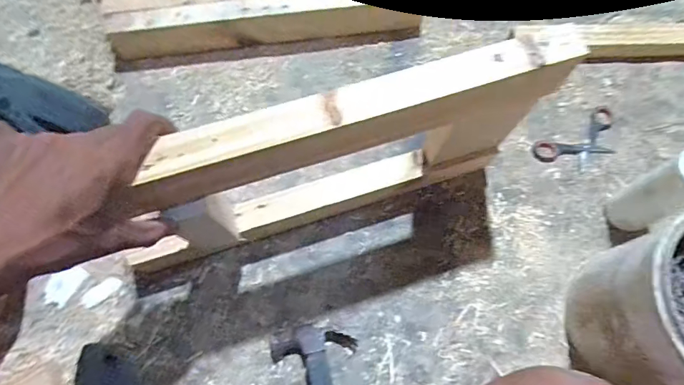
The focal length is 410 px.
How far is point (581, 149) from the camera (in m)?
0.598
